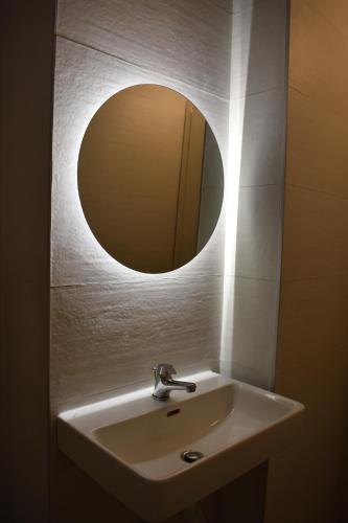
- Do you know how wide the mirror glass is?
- Roughly 0.56 m
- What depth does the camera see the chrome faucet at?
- Roughly 1.70 m
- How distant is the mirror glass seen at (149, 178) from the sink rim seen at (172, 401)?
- Roughly 0.67 m
